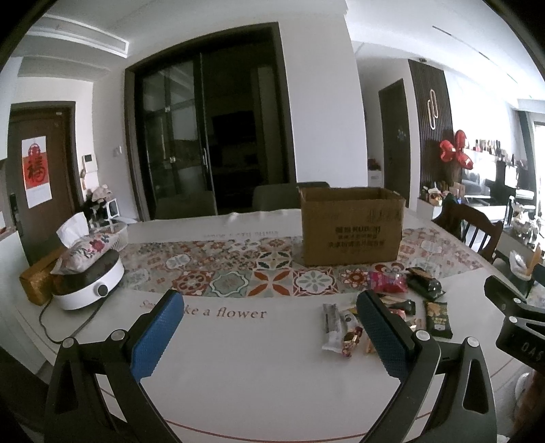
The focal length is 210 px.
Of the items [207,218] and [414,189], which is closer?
[207,218]

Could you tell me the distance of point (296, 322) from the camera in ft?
1.02

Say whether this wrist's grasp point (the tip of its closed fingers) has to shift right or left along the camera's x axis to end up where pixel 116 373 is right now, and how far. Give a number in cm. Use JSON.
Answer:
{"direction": "left", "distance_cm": 5.0}

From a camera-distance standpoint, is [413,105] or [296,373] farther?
[413,105]

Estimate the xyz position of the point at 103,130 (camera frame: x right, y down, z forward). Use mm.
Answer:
(-1753, -1072, 1485)

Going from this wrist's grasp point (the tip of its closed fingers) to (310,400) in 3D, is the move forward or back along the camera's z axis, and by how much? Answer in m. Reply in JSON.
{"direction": "forward", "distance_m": 0.051}

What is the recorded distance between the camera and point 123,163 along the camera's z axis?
1621 millimetres

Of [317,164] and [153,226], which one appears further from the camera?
[317,164]

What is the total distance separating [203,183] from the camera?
69.90 inches

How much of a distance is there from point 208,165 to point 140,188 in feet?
2.49

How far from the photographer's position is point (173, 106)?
1.52 meters

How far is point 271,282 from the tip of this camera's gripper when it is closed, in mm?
304

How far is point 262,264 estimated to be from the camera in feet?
1.64

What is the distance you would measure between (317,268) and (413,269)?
0.708 ft

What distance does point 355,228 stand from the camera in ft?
1.36

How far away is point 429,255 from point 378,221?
202 mm

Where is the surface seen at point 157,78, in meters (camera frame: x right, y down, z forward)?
(-1.083, -1.475, 1.400)

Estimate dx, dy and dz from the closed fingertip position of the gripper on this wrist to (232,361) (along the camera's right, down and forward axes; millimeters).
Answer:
(-52, 145, 118)

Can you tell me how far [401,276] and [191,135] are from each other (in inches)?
72.57

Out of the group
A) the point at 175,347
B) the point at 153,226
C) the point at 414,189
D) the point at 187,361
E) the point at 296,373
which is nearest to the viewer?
the point at 296,373

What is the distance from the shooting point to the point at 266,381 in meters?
0.21

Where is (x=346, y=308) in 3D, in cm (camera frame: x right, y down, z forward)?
(13.1, 13.1, 32.6)

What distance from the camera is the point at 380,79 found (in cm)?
241.4

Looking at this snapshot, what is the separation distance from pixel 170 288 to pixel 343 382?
0.40 m

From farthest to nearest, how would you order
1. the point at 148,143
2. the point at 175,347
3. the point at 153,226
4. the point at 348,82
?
1. the point at 148,143
2. the point at 348,82
3. the point at 153,226
4. the point at 175,347

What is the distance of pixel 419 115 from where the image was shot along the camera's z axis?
184.3 centimetres

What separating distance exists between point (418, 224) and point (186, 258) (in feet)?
2.56
